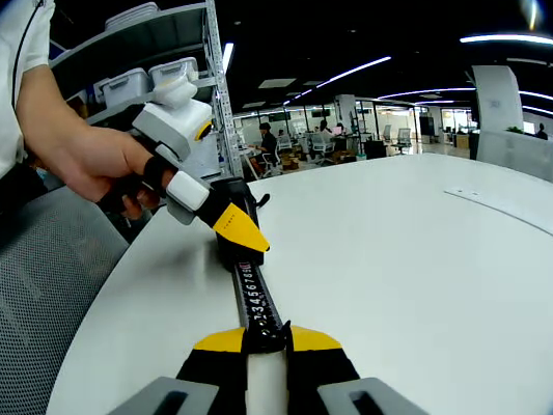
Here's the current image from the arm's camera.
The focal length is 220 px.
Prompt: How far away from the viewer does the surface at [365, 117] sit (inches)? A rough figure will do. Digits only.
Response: 209

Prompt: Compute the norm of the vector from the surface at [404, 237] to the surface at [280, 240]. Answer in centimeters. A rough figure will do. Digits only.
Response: 14

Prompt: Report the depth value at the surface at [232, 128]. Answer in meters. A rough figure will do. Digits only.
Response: 1.03

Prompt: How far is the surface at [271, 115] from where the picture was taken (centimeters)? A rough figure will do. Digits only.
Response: 561

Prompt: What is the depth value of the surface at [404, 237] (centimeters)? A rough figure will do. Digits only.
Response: 21

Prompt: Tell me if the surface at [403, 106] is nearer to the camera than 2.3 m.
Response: no

